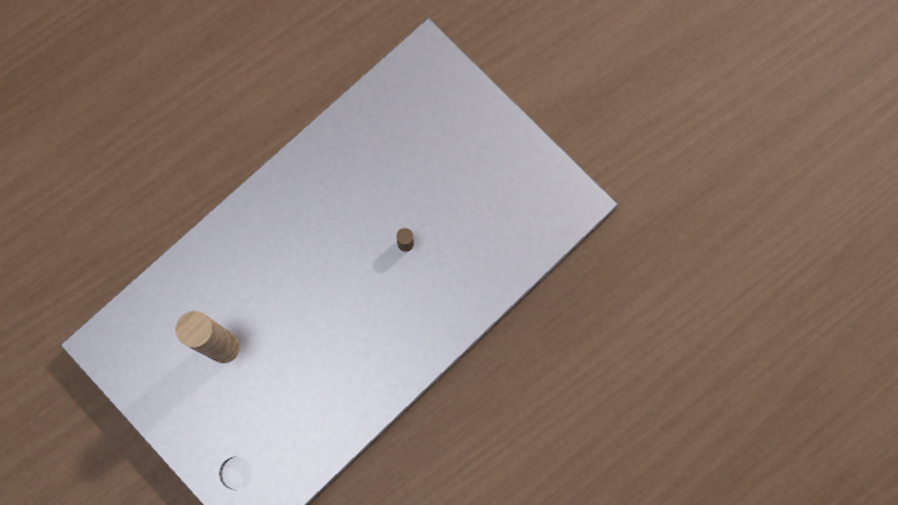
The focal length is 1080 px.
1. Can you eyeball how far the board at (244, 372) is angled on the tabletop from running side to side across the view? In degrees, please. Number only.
44
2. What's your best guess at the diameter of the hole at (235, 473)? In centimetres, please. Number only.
1.0
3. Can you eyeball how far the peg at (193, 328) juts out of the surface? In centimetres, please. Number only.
4.1
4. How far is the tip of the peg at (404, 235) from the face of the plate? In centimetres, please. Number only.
1.1
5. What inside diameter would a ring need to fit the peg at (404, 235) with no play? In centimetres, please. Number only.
0.5
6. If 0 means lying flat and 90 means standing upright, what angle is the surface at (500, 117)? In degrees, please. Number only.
0
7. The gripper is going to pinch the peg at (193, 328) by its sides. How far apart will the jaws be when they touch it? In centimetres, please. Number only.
0.9
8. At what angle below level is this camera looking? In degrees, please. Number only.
78
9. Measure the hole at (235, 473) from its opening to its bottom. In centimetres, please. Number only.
0.5
